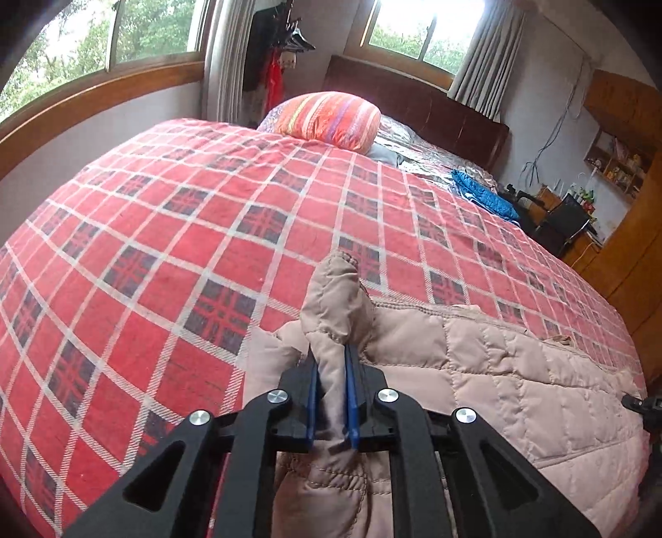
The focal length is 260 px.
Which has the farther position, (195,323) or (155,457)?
(195,323)

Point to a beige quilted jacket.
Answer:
(517, 373)

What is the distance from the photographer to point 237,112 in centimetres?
128.6

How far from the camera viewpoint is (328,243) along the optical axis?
0.220 meters

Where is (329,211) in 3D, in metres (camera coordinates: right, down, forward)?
(0.000, -0.071, 0.254)

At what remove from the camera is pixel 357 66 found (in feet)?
5.100

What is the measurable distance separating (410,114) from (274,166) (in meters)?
2.068

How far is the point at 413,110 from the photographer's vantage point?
1.719m

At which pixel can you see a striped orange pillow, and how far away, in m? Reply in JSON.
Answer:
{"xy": [331, 118], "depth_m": 0.919}

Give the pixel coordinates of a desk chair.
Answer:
(567, 219)

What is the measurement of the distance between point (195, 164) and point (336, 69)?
2.137 meters

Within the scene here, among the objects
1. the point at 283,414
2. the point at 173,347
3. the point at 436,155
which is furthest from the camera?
the point at 436,155

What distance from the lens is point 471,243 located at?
0.290 metres

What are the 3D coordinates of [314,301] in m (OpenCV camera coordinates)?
(-0.007, 0.009, 0.116)

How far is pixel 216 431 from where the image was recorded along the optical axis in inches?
2.42

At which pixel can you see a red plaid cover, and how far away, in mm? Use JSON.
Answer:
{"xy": [186, 232], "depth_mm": 189}

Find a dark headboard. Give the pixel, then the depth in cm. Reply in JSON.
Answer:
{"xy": [418, 106], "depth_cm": 167.7}

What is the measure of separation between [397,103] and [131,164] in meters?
2.161

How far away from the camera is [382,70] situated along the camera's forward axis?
1.539 metres

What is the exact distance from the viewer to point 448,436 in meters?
0.061

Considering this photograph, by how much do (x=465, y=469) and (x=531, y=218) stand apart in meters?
2.345

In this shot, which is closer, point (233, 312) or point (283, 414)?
point (283, 414)
